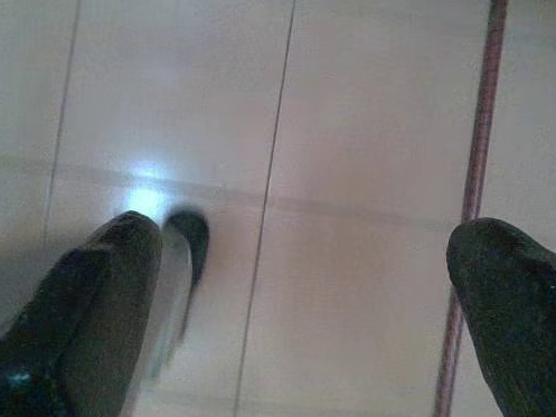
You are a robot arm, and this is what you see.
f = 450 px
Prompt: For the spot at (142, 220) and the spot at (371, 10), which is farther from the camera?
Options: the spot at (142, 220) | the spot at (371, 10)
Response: the spot at (371, 10)

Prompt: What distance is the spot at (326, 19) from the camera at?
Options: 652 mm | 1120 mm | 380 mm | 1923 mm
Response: 652 mm

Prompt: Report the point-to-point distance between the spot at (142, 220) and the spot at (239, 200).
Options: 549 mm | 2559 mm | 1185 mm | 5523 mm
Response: 549 mm

